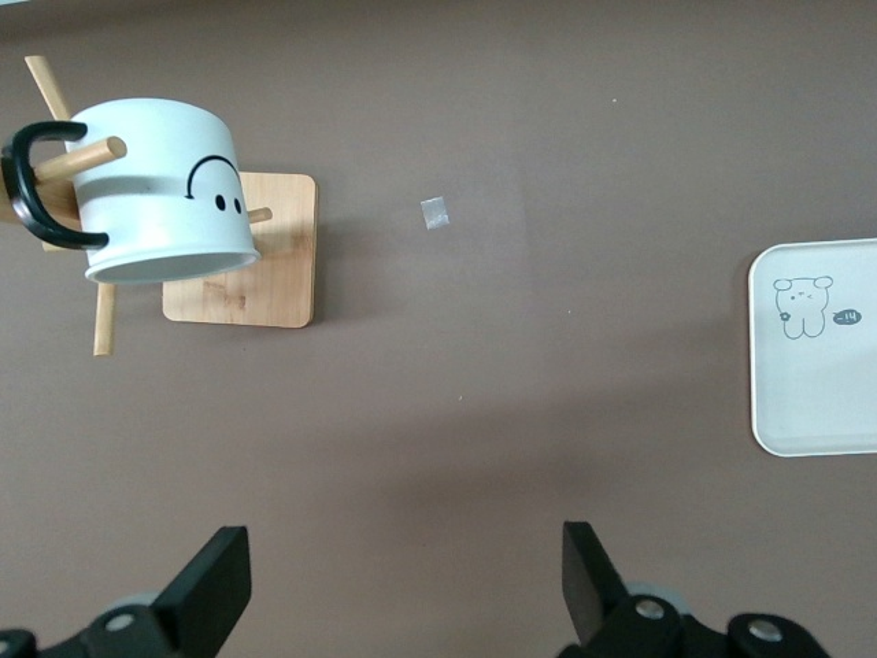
> Suppose a hand passes sideways just in front of the lens, blocking the small grey scrap @ <433, 214> later than the cup @ <163, 187>. From which side, left or right, did it enter?
Left
> Were this image turned on its side clockwise, would the small grey scrap @ <433, 214> be shown above or below the cup @ <163, 187>?
Below
